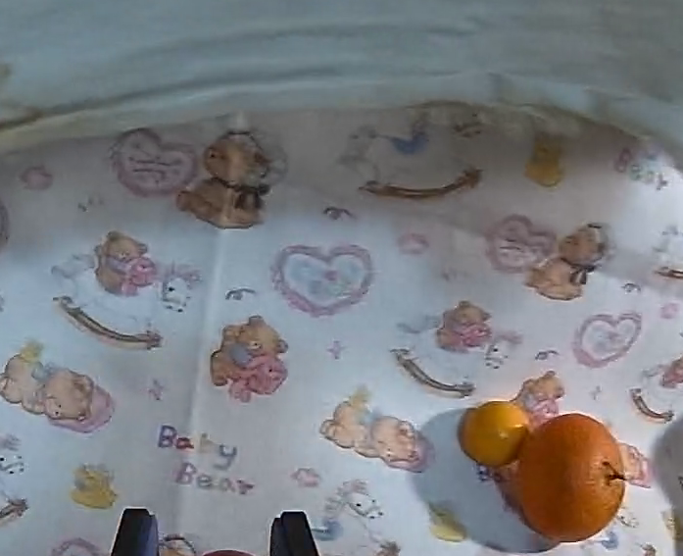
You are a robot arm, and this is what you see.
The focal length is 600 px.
Operator: In terms of depth, which comes first from the camera: the spot at pixel [95, 403] or the spot at pixel [90, 514]?
Robot: It looks like the spot at pixel [90, 514] is nearer.
Operator: Tell me how far into the scene the spot at pixel [400, 27] sits, measured from the camera.
Robot: Looks like 4.5 in.
Operator: the spot at pixel [216, 51] vs the spot at pixel [511, 512], which is further away
Robot: The spot at pixel [511, 512] is deeper.
Operator: Camera-to-spot at pixel [288, 343] range?
Robot: I'd estimate 9.1 in.
Operator: Along the viewing direction, how far away is the spot at pixel [93, 278]?
Robot: 8.0 in, roughly.
